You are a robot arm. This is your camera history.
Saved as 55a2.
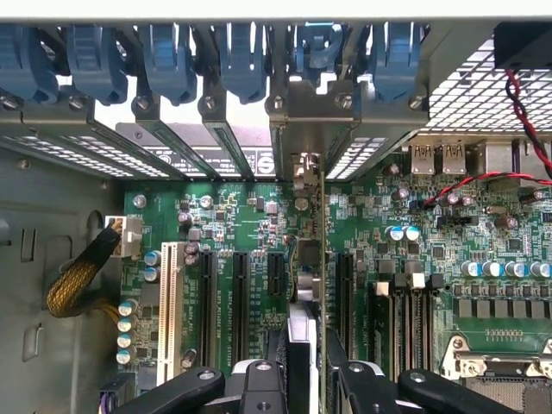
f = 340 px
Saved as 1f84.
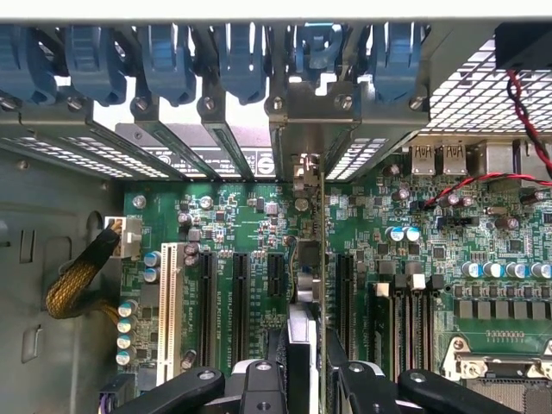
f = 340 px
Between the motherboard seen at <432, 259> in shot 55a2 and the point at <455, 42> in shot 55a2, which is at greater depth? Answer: the motherboard seen at <432, 259> in shot 55a2
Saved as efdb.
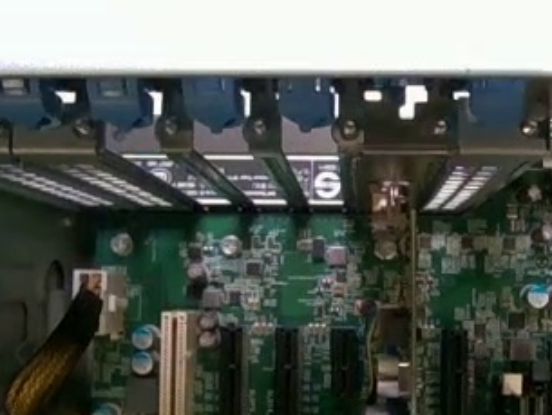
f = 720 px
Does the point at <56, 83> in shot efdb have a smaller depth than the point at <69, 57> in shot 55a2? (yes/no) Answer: no
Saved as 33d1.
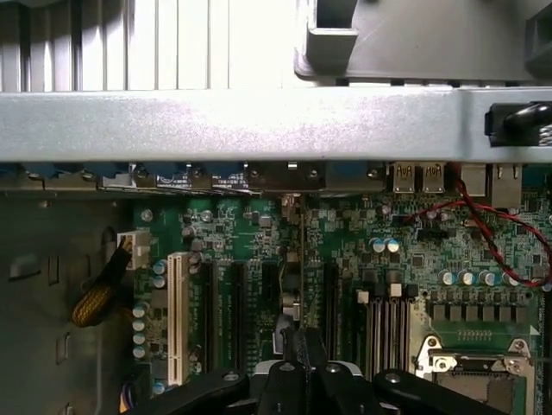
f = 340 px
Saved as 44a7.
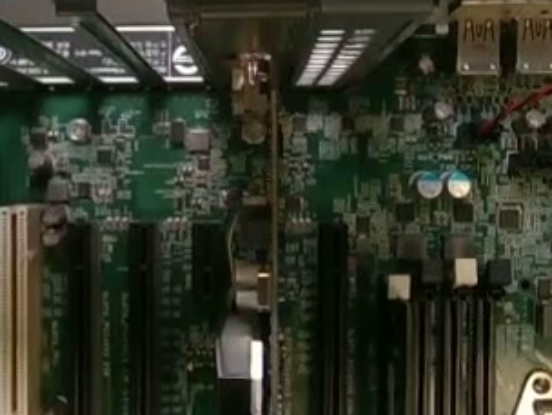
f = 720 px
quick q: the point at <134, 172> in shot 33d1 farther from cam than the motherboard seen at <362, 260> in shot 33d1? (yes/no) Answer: no
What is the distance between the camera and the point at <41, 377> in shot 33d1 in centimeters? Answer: approx. 16.2 centimetres
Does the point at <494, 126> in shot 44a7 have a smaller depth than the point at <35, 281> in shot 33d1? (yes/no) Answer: no
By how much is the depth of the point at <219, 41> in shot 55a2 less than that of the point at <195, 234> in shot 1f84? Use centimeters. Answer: 11.9 centimetres
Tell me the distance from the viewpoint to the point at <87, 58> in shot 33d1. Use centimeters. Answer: approx. 24.9 centimetres
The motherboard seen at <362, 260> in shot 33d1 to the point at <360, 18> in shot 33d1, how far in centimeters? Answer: approx. 16.8 centimetres
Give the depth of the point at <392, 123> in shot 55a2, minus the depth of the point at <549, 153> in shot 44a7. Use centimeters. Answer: -13.1 centimetres
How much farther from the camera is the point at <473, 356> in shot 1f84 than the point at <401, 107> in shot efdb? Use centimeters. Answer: 3.4 centimetres
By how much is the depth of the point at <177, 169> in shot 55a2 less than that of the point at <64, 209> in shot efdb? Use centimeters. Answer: 8.3 centimetres
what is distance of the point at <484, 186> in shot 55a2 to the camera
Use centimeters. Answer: approx. 20.6 centimetres
